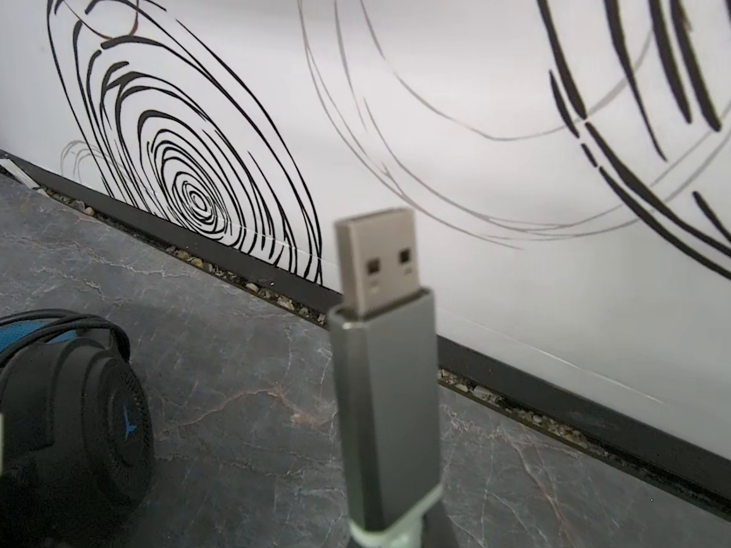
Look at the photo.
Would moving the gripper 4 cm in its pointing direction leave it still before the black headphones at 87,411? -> yes
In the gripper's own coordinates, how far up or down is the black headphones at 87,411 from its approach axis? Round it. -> The gripper's vertical error to the black headphones at 87,411, expressed in its own frame, is 6 cm down.
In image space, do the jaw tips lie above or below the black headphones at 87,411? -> In the photo, the jaw tips are below the black headphones at 87,411.
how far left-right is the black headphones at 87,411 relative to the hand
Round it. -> With respect to the gripper tips, the lateral displacement of the black headphones at 87,411 is 14 cm to the left.
